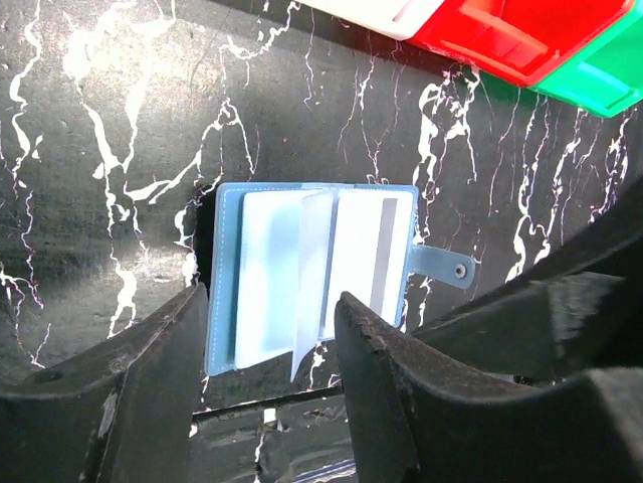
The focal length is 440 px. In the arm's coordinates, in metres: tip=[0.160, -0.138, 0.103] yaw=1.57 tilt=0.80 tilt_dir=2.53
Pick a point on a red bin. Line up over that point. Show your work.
Red bin: pixel (514, 37)
Going straight down, the gripper lands at: (178, 242)
Gap right in the image ≈ 0.187 m
Gap up in the image ≈ 0.110 m
Image right, in the arm's axes = (cos(yaw), sin(yaw)) = (cos(1.57), sin(1.57)) = (0.001, 1.000)
Image up, in the arm's axes = (-sin(yaw), cos(yaw)) = (-1.000, 0.001)
Move = gap right × image right + gap up × image up = 0.187 × (0.001, 1.000) + 0.110 × (-1.000, 0.001) = (-0.110, 0.187) m
Target = tip + move = (0.160, -0.138) + (-0.110, 0.187) = (0.050, 0.049) m
Distance to move = √((-0.110)² + 0.187²) = 0.217 m
Already lined up (within 0.02 m)? 0.217 ≥ 0.02, so no
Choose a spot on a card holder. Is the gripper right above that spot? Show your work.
Card holder: pixel (312, 238)
Going straight down, the gripper lands at: (178, 242)
Gap right in the image ≈ 0.075 m
Gap up in the image ≈ -0.004 m
Image right, in the arm's axes = (cos(yaw), sin(yaw)) = (cos(1.57), sin(1.57)) = (0.001, 1.000)
Image up, in the arm's axes = (-sin(yaw), cos(yaw)) = (-1.000, 0.001)
Move = gap right × image right + gap up × image up = 0.075 × (0.001, 1.000) + (-0.004) × (-1.000, 0.001) = (0.004, 0.075) m
Target = tip + move = (0.160, -0.138) + (0.004, 0.075) = (0.164, -0.063) m
Distance to move = √(0.004² + 0.075²) = 0.075 m
Lined up (within 0.02 m)? 0.075 ≥ 0.02, so no
